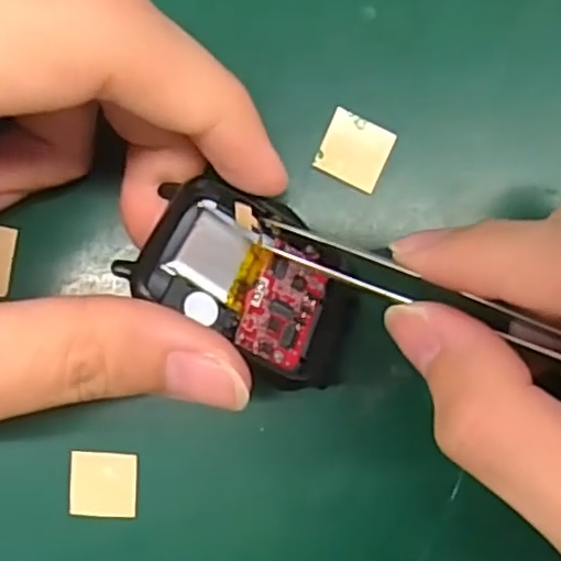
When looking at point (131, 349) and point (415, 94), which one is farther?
point (415, 94)

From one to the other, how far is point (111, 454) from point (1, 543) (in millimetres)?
34

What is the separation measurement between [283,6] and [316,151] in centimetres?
3.3

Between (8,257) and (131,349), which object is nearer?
(131,349)

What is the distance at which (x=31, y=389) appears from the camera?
0.396 feet

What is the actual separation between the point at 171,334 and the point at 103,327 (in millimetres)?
12

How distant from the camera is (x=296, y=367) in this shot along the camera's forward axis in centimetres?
14.2

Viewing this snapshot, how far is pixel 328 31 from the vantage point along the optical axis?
0.540 ft

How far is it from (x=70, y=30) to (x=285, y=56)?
2.58 inches

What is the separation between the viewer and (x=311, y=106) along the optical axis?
0.535 feet

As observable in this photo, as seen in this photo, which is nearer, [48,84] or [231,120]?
[48,84]

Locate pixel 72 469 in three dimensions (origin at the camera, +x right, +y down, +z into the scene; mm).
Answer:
(-49, 46, 160)

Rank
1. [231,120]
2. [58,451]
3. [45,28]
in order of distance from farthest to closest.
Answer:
[58,451]
[231,120]
[45,28]

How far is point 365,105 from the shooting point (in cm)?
16.4

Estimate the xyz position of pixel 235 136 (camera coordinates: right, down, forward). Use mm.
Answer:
(-8, -26, 133)

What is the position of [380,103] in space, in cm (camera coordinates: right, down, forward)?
(2.4, -4.0, 16.3)

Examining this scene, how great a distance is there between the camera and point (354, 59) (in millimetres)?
164

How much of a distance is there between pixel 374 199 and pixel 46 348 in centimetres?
8.1

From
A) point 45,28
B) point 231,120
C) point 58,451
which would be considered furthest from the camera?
point 58,451

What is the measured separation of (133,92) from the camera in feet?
0.386

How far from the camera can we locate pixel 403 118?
6.42 inches

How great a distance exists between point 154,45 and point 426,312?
0.067m

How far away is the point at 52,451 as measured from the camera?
16.0 centimetres
